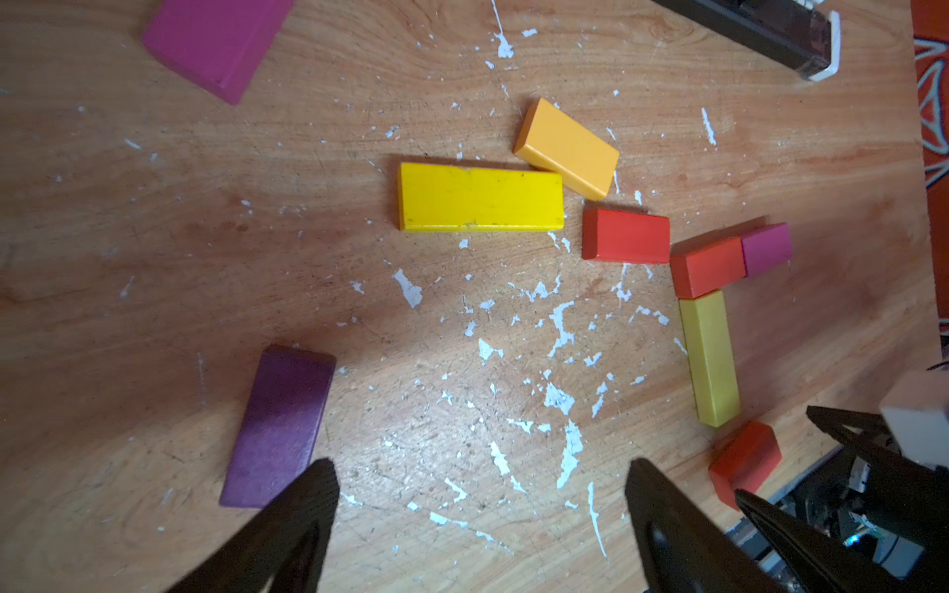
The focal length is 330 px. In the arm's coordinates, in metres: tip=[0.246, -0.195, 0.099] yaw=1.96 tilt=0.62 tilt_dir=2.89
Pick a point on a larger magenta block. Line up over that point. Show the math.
Larger magenta block: at (212, 41)
Where the gripper would land: (417, 394)
Gap right in the image ≈ -0.082 m
Gap up in the image ≈ 0.141 m
Image right, in the arm's axes = (cos(yaw), sin(yaw)) = (cos(1.96), sin(1.96)) = (-0.379, 0.925)
Image up, in the arm's axes = (-sin(yaw), cos(yaw)) = (-0.925, -0.379)
Move = gap right × image right + gap up × image up = -0.082 × (-0.379, 0.925) + 0.141 × (-0.925, -0.379) = (-0.099, -0.129) m
Target = tip + move = (0.246, -0.195) + (-0.099, -0.129) = (0.147, -0.324) m
Distance to move = √((-0.099)² + (-0.129)²) = 0.163 m
Lined up to begin with (within 0.02 m)? 0.163 ≥ 0.02, so no
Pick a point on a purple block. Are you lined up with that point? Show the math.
Purple block: at (280, 427)
Where the gripper would land: (417, 394)
Gap right in the image ≈ -0.059 m
Gap up in the image ≈ -0.002 m
Image right, in the arm's axes = (cos(yaw), sin(yaw)) = (cos(1.96), sin(1.96)) = (-0.379, 0.925)
Image up, in the arm's axes = (-sin(yaw), cos(yaw)) = (-0.925, -0.379)
Move = gap right × image right + gap up × image up = -0.059 × (-0.379, 0.925) + (-0.002) × (-0.925, -0.379) = (0.024, -0.054) m
Target = tip + move = (0.246, -0.195) + (0.024, -0.054) = (0.270, -0.249) m
Distance to move = √(0.024² + (-0.054)²) = 0.059 m
Lined up (within 0.02 m)? 0.059 ≥ 0.02, so no
